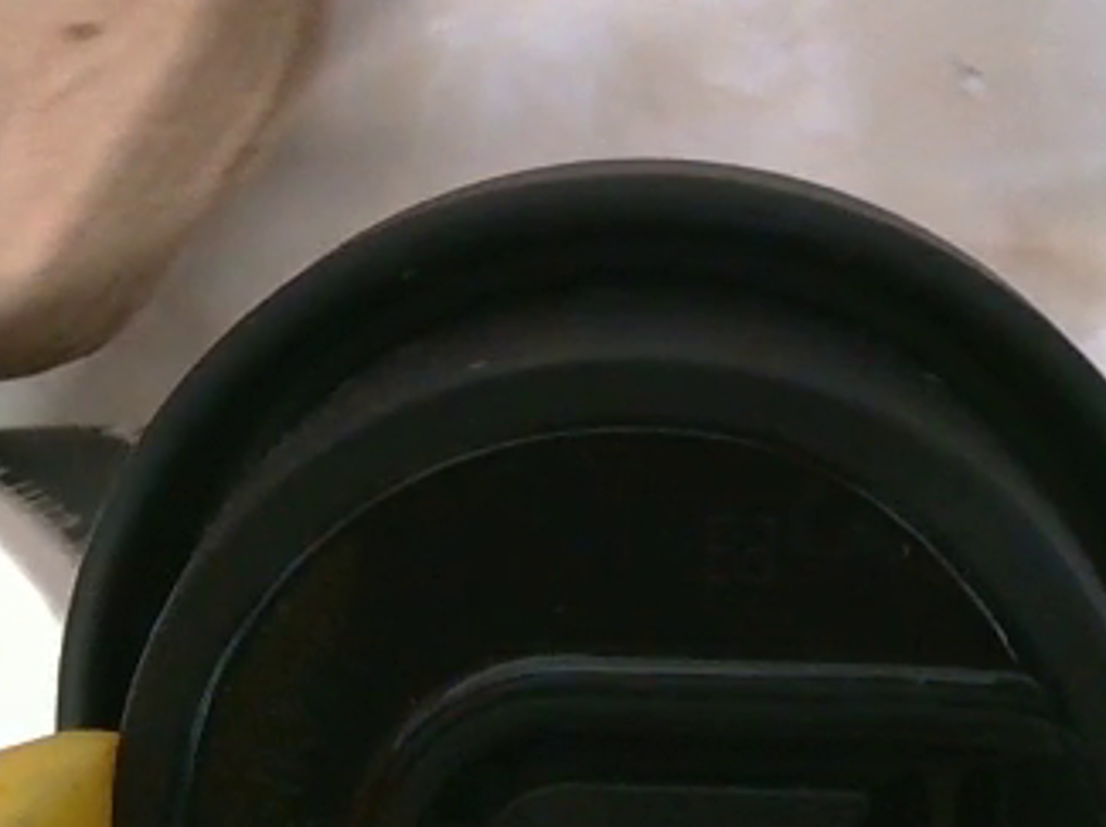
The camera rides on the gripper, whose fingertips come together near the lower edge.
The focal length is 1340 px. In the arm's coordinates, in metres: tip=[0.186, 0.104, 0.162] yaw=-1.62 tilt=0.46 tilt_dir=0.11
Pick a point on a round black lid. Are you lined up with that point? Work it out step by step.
Round black lid: pixel (631, 624)
Where the gripper would land: (639, 802)
Error right in the picture ≈ 0.000 m
Error up in the picture ≈ 0.015 m
Picture right, in the arm's axes = (cos(yaw), sin(yaw)) = (cos(-1.62), sin(-1.62)) = (-0.049, -0.999)
Picture up, in the arm's axes = (-sin(yaw), cos(yaw)) = (0.999, -0.049)
Move = error right * picture right + error up * picture up = 0.000 * (-0.049, -0.999) + 0.015 * (0.999, -0.049) = (0.015, -0.001) m
Goal = tip + move = (0.186, 0.104) + (0.015, -0.001) = (0.201, 0.103) m
Length of the move = sqrt(0.015^2 + (-0.001)^2) = 0.015 m
Lined up (within 0.02 m)? 0.015 < 0.02, so yes
